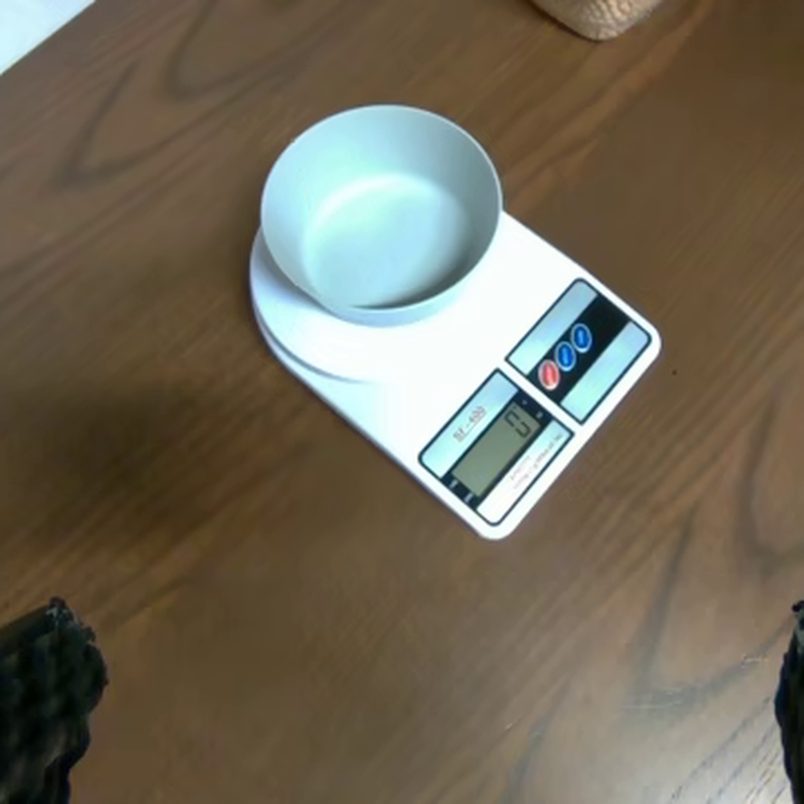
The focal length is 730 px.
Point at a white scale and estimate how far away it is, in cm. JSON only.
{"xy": [479, 389], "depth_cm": 39.4}
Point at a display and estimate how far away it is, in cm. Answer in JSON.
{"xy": [514, 427], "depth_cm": 39.0}
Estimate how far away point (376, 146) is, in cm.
39.7
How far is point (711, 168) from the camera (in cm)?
46.3
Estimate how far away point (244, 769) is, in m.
0.355
